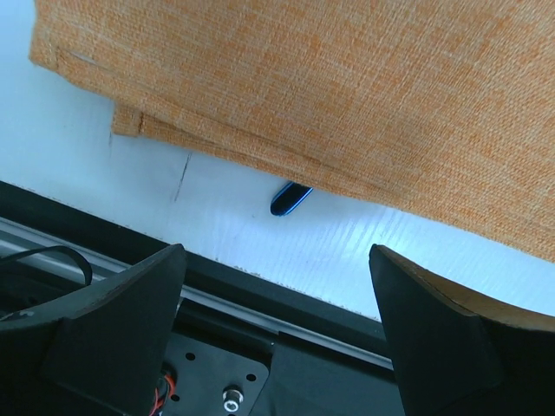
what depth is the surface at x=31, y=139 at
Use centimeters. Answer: 17.5
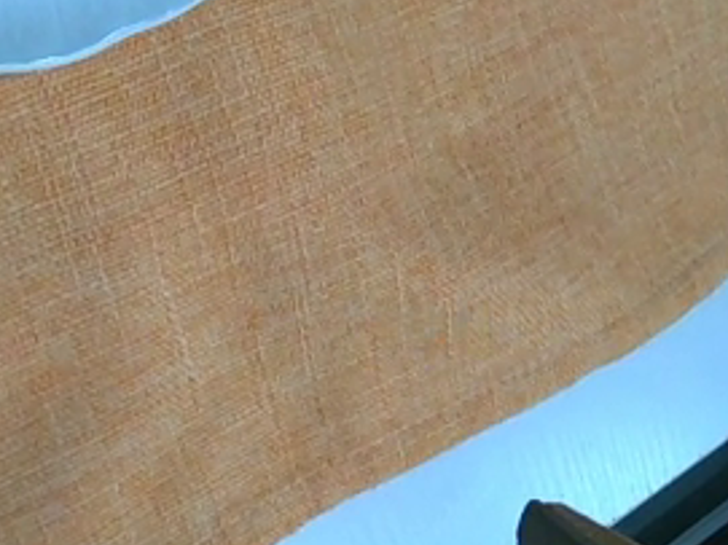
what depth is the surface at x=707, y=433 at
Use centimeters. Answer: 38.5
